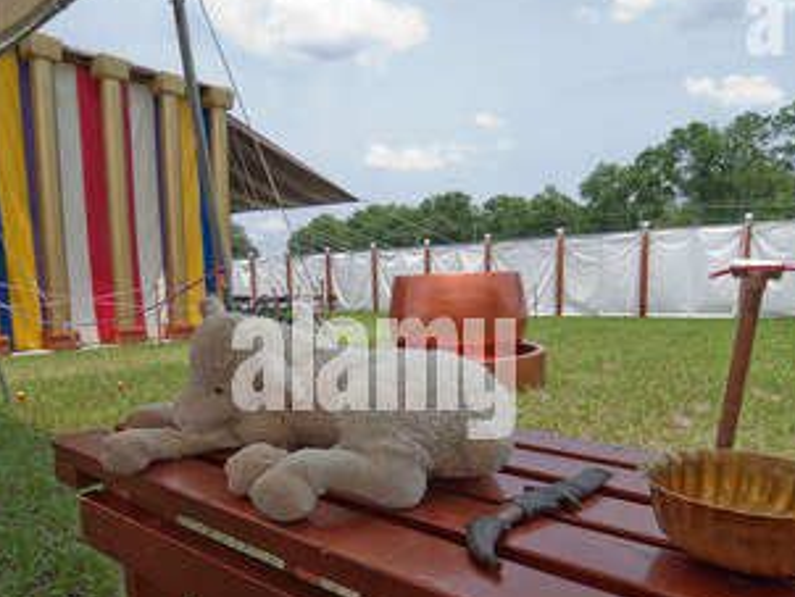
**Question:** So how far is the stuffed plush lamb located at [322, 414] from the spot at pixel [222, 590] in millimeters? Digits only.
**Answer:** 270

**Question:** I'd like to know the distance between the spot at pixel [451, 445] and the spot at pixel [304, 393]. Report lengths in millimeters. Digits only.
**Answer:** 225

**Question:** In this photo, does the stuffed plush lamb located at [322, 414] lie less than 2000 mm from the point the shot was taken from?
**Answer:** Yes.

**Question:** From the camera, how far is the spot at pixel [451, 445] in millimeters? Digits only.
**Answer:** 948

